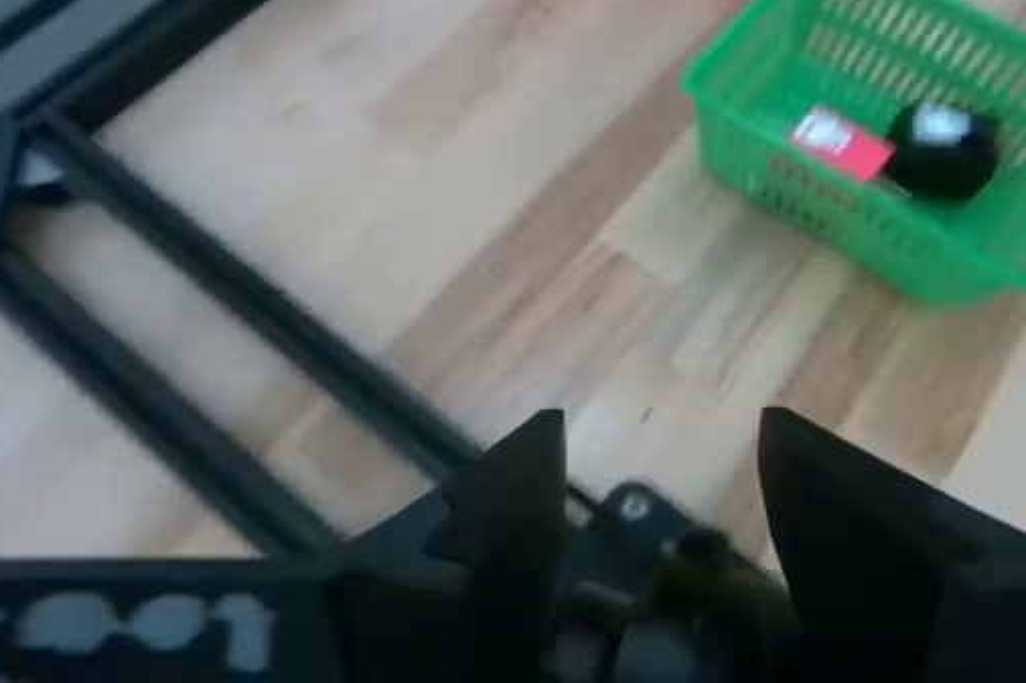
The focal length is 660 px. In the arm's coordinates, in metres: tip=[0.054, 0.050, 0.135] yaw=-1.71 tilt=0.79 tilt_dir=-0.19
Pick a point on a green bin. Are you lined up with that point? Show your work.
Green bin: pixel (909, 126)
Where the gripper would land, going straight down: (624, 537)
Offset right in the image ≈ 0.123 m
Offset up in the image ≈ 0.165 m
Image right, in the arm's axes = (cos(yaw), sin(yaw)) = (cos(-1.71), sin(-1.71)) = (-0.139, -0.990)
Image up, in the arm's axes = (-sin(yaw), cos(yaw)) = (0.990, -0.139)
Move = offset right × image right + offset up × image up = 0.123 × (-0.139, -0.990) + 0.165 × (0.990, -0.139) = (0.146, -0.145) m
New position = tip + move = (0.054, 0.050) + (0.146, -0.145) = (0.200, -0.095) m
Length of the move = √(0.146² + (-0.145)²) = 0.206 m
Lined up (within 0.02 m)? 0.206 ≥ 0.02, so no
